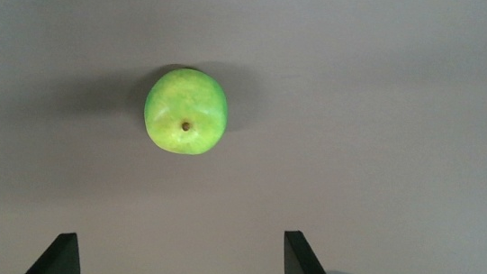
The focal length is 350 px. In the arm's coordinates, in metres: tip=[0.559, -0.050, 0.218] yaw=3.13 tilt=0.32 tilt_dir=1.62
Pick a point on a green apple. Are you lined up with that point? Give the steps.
Green apple: pixel (185, 105)
Going straight down, the gripper lands at: (186, 101)
Offset right in the picture ≈ -0.001 m
Offset up in the picture ≈ -0.004 m
Picture right, in the arm's axes = (cos(yaw), sin(yaw)) = (cos(3.13), sin(3.13)) = (-1.000, 0.012)
Picture up, in the arm's axes = (-sin(yaw), cos(yaw)) = (-0.012, -1.000)
Move = offset right × picture right + offset up × picture up = -0.001 × (-1.000, 0.012) + (-0.004) × (-0.012, -1.000) = (0.001, 0.004) m
Goal = tip + move = (0.559, -0.050) + (0.001, 0.004) = (0.560, -0.046) m
Length of the move = √(0.001² + 0.004²) = 0.004 m
Lined up (within 0.02 m)? 0.004 < 0.02, so yes
